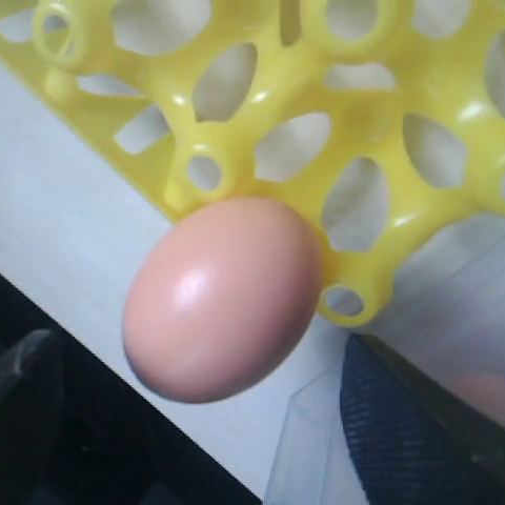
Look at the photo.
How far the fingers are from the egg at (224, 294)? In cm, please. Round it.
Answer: 3cm
